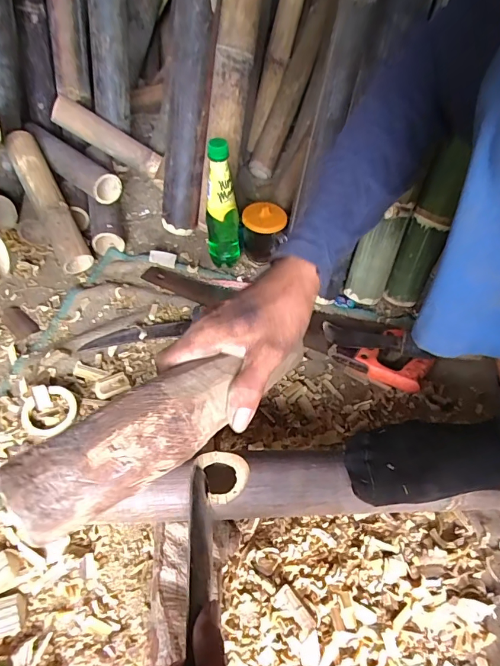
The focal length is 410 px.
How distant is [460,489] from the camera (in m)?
0.409

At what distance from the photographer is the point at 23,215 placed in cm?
81.0

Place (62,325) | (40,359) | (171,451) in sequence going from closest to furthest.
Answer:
(171,451)
(40,359)
(62,325)

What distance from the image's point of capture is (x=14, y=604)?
0.413m

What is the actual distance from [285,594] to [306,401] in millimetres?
260

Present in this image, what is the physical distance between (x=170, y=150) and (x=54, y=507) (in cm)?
63.9

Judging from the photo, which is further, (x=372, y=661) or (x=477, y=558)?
(x=477, y=558)

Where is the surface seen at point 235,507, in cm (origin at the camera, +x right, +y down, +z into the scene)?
(-1.5, 18.4, 41.1)

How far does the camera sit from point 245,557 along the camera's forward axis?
0.458m

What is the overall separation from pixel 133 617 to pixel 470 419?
518mm

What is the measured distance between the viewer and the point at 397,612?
423 millimetres

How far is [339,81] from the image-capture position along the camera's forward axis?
639mm

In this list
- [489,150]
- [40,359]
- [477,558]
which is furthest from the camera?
[40,359]

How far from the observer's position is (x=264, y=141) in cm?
92.5

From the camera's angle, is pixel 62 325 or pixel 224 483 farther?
pixel 62 325

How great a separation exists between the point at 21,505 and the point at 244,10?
0.703 meters

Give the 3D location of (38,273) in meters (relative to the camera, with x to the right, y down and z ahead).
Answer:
(-0.375, -0.098, 0.749)

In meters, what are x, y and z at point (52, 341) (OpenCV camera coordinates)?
(-0.310, 0.020, 0.652)

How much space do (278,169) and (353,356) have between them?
0.546 meters

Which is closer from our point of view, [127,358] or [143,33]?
[127,358]

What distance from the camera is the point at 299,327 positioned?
32.6 cm

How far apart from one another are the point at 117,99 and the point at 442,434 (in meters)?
0.838

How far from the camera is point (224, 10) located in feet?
2.172
